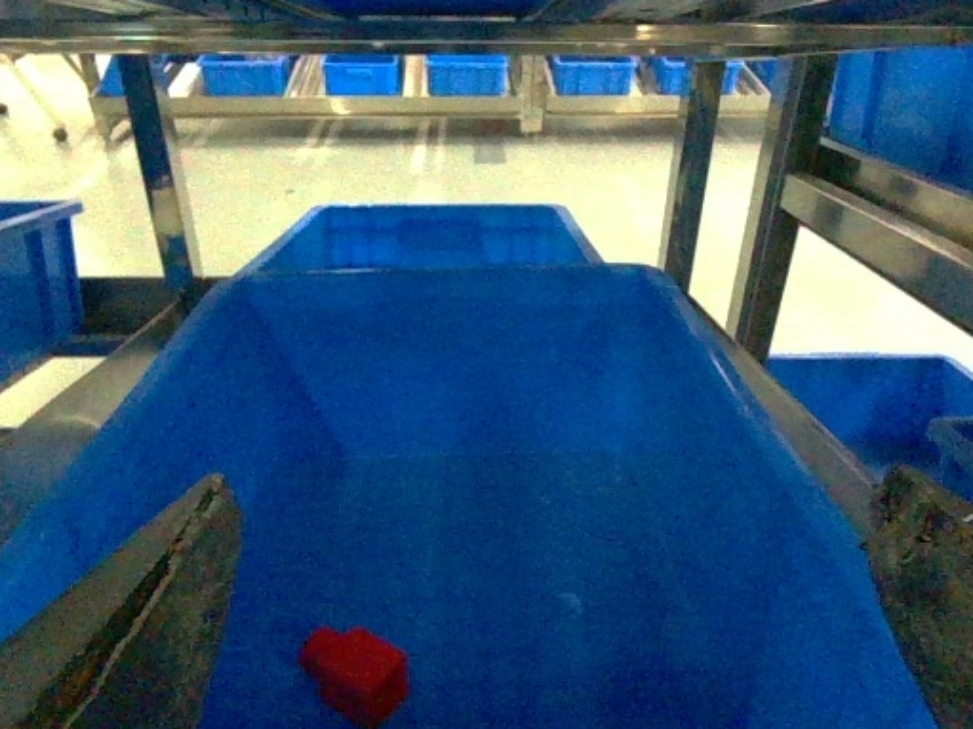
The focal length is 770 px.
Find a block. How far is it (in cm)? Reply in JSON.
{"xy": [355, 674], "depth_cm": 40.4}
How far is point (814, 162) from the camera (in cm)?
90.9
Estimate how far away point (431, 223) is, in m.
1.030
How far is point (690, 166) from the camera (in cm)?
98.0
